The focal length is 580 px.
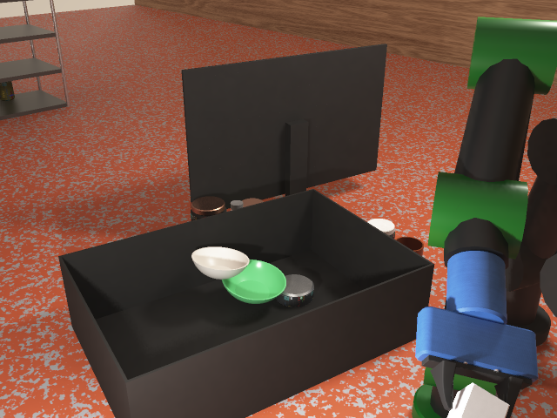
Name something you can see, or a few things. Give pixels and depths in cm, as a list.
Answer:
- bowl (257, 283): 127.5 cm
- monitor (283, 122): 149.8 cm
- can (297, 291): 124.1 cm

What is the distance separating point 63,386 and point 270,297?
0.44 meters

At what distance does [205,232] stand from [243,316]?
0.661ft

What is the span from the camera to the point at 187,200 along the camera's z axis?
1725 mm

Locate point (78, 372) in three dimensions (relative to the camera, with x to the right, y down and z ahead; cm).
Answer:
(-37.1, 30.3, 107.1)

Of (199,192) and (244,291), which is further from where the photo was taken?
(199,192)

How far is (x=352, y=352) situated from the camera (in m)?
1.06

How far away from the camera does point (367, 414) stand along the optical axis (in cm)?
98.2

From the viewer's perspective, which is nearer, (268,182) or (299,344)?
(299,344)

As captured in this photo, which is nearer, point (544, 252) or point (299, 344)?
point (299, 344)

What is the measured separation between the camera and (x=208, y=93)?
1353 millimetres

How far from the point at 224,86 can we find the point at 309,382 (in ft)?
2.34

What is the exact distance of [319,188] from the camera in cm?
180.7

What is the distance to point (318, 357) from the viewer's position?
1.02 metres

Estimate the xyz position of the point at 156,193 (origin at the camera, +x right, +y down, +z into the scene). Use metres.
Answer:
(-0.374, -0.047, 1.768)

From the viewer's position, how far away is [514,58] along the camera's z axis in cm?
75.3

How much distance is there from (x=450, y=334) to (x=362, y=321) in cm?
43.2

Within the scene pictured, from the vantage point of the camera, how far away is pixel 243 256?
124.6 centimetres
